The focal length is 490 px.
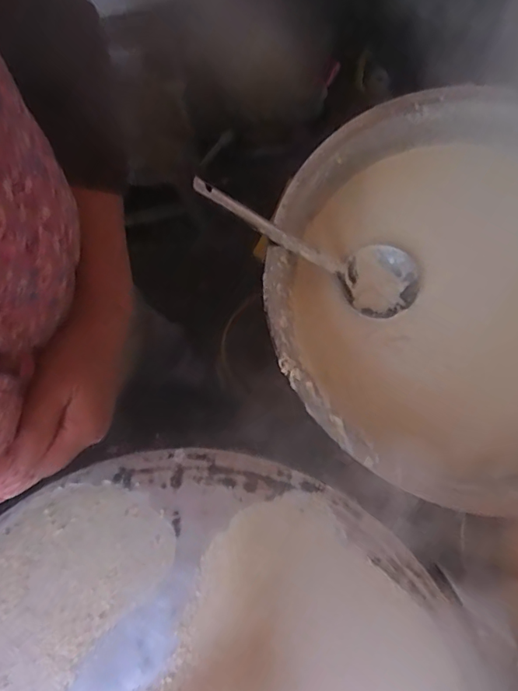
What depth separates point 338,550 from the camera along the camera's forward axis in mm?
511

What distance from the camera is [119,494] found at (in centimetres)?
53.4

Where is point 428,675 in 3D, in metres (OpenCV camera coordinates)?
(0.170, 0.330, 0.493)

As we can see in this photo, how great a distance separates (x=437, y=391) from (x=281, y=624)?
33.1cm

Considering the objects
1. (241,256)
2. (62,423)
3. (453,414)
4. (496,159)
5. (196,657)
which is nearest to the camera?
(62,423)

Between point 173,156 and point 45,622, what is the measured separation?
34.04 inches

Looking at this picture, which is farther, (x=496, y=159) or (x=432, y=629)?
(x=496, y=159)

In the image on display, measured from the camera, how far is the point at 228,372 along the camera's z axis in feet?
3.963

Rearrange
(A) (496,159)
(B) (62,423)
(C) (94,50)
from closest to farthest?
(B) (62,423) < (A) (496,159) < (C) (94,50)

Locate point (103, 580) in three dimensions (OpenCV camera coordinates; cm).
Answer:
(-16.1, 24.3, 51.0)

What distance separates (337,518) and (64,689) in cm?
31.9

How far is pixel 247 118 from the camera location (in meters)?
1.009

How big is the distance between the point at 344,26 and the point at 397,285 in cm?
64.2

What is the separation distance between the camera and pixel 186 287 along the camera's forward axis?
1.218 m

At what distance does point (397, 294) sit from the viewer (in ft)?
2.298

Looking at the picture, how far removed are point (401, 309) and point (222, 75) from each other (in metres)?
0.643

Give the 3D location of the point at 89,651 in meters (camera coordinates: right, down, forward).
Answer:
(-0.170, 0.307, 0.492)

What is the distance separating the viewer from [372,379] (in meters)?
0.654

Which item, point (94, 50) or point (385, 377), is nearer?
point (385, 377)

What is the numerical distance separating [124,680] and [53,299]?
15.86 inches

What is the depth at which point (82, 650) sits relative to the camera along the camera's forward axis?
0.492m

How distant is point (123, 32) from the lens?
3.010ft

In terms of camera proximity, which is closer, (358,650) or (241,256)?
(358,650)
